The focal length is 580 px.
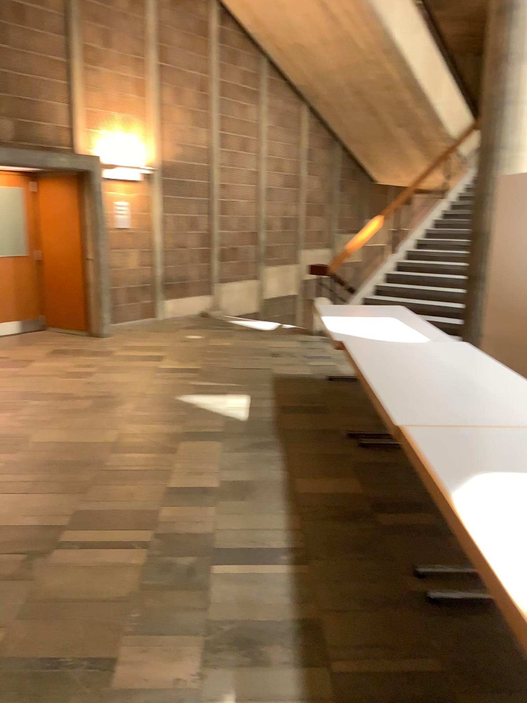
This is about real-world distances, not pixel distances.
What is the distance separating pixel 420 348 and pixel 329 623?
1976 millimetres

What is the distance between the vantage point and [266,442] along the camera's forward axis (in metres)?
4.11

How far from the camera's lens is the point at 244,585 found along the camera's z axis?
251cm

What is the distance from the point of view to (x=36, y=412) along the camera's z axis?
461cm

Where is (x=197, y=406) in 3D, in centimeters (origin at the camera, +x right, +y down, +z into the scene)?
(-53, 52, 481)

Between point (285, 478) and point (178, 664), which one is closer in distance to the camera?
point (178, 664)

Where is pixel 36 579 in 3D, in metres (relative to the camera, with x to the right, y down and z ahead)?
(-0.98, 1.01, 2.52)

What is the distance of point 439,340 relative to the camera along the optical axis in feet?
13.6

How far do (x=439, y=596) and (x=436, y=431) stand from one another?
2.40 feet

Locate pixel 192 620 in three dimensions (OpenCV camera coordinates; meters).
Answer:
(-0.27, 1.08, 2.28)

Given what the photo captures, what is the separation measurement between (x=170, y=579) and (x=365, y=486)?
4.51ft

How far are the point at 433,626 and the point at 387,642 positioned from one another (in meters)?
0.22

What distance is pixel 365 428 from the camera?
437cm

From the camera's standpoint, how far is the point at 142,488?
3.37 meters

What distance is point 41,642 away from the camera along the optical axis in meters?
2.15

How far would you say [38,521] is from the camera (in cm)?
298

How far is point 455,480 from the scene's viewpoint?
6.03 feet

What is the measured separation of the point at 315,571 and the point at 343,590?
0.56ft

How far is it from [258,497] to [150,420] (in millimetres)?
1467
